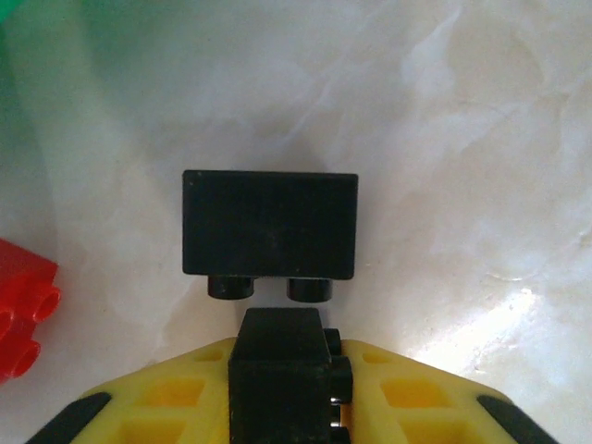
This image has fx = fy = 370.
### Find the depth of the small black brick seen at (x=277, y=338).
approximately 0.076 m

### Let me know whether point (x=234, y=86) is farther from the camera than 0.04 m.
yes

### What's the distance to the table seen at (x=462, y=139) from the camera position?
approximately 0.094 m

### whats closer to the camera the red brick seen at (x=23, y=310) or point (x=314, y=256)
point (x=314, y=256)

### What's the range from the camera to point (x=357, y=141)?
approximately 0.094 m

